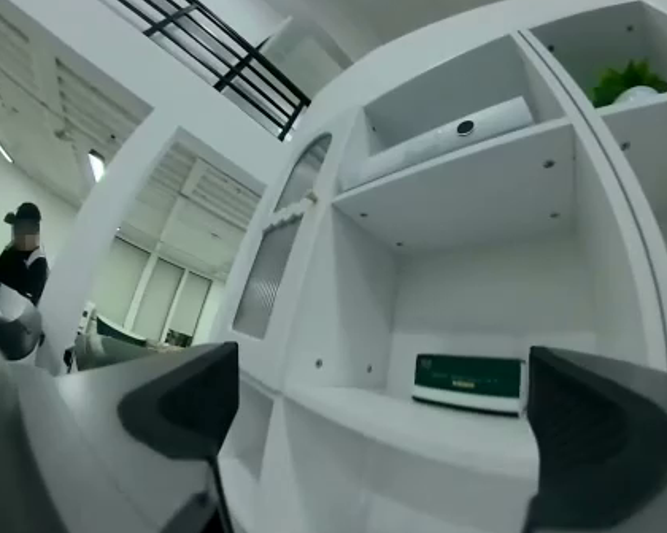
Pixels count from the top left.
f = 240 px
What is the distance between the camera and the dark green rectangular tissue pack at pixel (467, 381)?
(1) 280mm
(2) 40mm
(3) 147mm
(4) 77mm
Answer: (1)
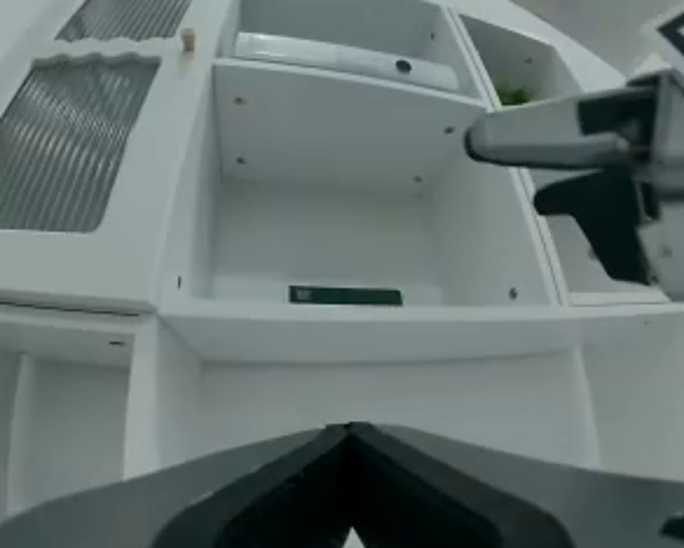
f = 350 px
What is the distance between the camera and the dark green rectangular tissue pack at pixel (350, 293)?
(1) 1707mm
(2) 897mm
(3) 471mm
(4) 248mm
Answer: (3)
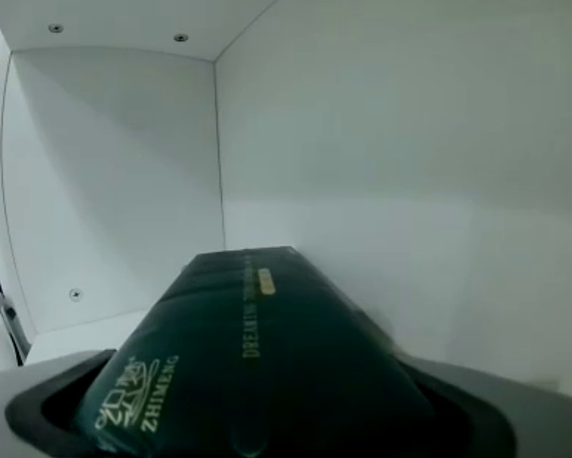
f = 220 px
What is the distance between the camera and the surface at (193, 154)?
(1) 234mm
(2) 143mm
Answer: (1)
